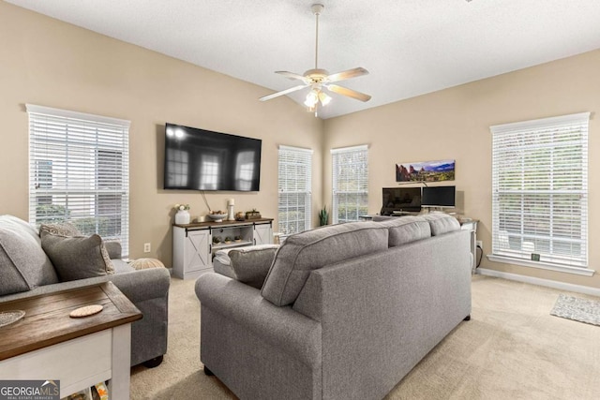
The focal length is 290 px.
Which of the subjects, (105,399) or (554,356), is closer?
(105,399)

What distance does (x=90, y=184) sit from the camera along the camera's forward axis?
362 centimetres

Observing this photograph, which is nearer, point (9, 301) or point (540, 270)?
point (9, 301)

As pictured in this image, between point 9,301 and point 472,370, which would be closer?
point 9,301

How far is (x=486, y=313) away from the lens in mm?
2953

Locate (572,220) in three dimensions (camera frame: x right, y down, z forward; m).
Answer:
(3.53, 0.27, 3.71)

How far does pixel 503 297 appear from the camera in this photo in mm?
3426

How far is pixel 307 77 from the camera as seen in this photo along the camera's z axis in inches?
116

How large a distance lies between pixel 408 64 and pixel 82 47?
14.2ft

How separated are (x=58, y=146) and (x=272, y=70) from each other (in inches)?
123

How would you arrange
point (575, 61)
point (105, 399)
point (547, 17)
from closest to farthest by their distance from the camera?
point (105, 399) < point (547, 17) < point (575, 61)

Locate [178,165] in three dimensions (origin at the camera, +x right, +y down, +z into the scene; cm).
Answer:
(-181, -52, 426)

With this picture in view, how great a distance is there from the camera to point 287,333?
126 cm

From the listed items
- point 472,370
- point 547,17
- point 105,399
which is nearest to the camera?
point 105,399

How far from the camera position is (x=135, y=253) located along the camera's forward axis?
156 inches

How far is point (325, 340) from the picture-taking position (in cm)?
126

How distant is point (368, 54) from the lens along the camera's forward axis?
409 centimetres

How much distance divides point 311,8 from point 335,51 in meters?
0.95

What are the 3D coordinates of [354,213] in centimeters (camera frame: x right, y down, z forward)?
(117, 28, 612)

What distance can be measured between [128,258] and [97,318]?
3.20 m

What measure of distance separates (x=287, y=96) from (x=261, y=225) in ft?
8.95

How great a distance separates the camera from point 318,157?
256 inches

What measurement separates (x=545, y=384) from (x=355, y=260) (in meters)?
1.62
